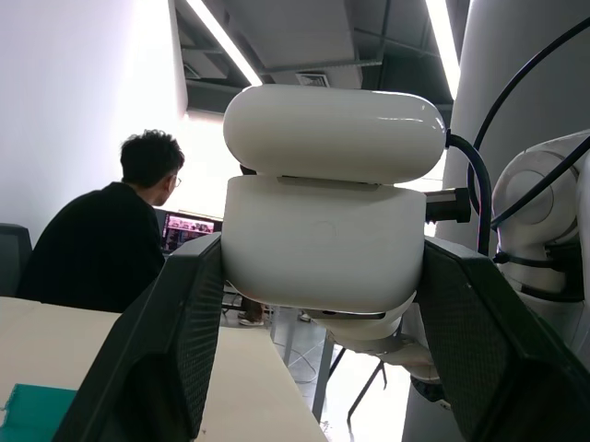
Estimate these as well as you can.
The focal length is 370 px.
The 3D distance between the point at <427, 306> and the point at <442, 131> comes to 41 millimetres.
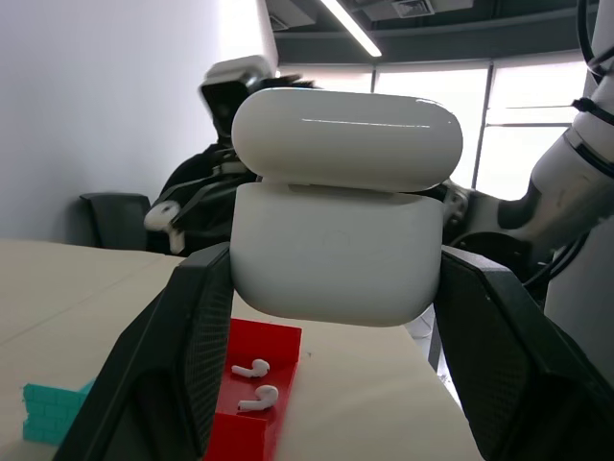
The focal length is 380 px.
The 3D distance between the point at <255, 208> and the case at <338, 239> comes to 20 millimetres.
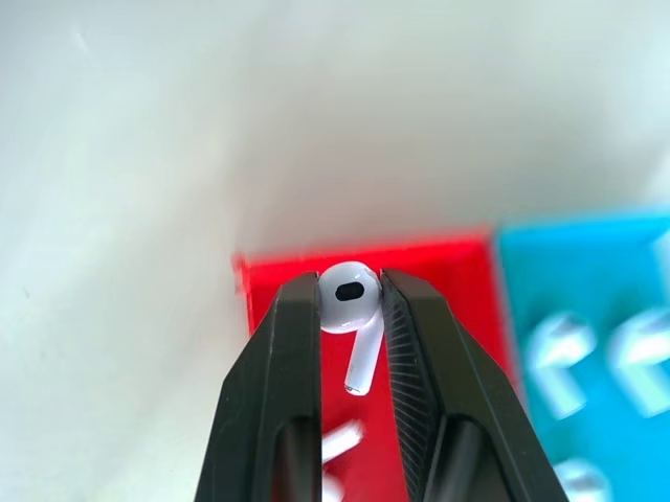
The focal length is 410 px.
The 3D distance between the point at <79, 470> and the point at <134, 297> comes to 65 millimetres.
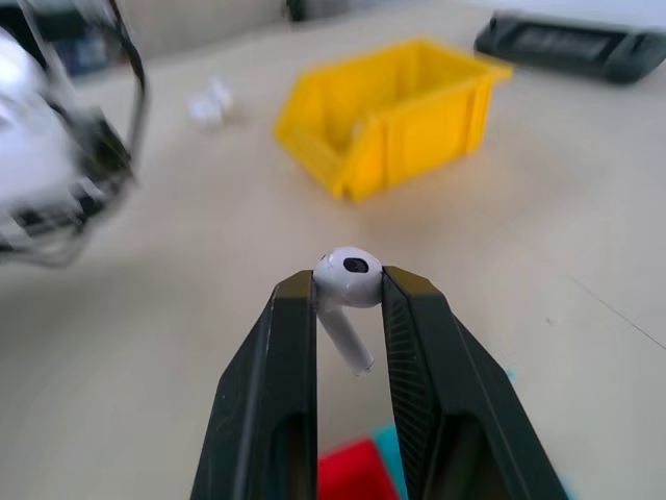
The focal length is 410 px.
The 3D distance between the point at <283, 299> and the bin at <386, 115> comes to 263 millimetres.
